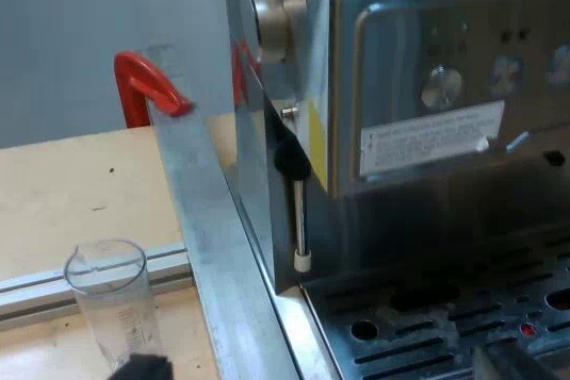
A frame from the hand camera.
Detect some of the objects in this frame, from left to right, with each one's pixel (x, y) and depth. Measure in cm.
clear plastic cup: [109, 280]; 46.4 cm
red clamp: [137, 78]; 71.9 cm

